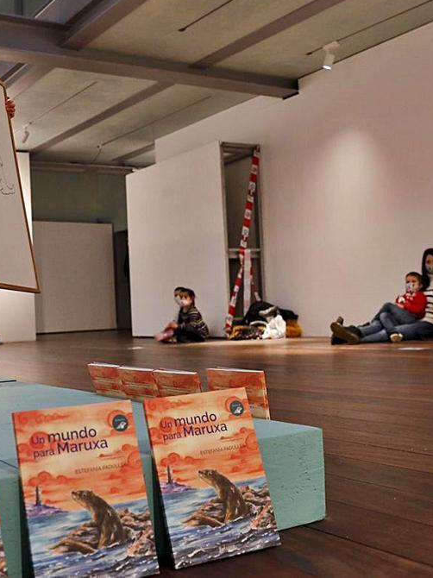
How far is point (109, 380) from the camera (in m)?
1.709
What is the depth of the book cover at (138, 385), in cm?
153.1
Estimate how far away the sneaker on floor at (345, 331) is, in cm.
608.6
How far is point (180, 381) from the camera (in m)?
1.368
